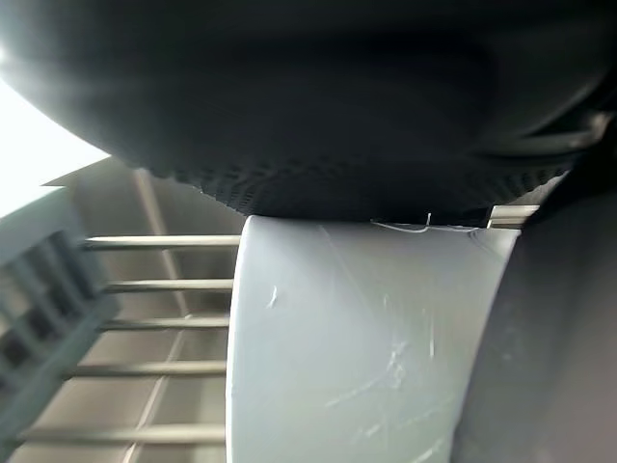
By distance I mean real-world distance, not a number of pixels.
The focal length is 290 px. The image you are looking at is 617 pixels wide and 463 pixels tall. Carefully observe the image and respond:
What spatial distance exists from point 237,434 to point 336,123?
8.5 cm

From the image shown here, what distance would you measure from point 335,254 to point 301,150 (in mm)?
37

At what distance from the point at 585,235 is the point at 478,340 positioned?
1.42 inches

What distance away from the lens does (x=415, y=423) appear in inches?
3.09

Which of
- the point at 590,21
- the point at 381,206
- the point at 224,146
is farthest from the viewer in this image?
the point at 381,206

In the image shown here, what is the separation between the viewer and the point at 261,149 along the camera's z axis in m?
0.06

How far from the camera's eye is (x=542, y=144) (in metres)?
0.06

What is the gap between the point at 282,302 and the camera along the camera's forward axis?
0.300ft

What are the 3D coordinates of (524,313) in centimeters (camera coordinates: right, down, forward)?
(5.1, 1.8, 7.3)

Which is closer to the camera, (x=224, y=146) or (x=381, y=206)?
(x=224, y=146)

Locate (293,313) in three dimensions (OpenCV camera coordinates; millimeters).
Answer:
(-9, 22, 90)

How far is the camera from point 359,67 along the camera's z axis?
46 millimetres

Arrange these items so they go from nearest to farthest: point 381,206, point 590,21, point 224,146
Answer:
point 590,21 → point 224,146 → point 381,206

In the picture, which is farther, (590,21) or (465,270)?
(465,270)

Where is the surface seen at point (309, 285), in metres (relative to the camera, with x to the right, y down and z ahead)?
(-0.004, 0.013, 0.090)

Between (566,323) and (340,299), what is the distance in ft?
0.18

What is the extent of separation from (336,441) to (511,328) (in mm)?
55

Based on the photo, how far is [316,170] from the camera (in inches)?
2.72

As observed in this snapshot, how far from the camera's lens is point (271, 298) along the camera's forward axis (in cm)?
9.3

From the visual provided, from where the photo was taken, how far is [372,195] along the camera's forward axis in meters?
0.08

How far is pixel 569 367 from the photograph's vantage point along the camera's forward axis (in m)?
0.06
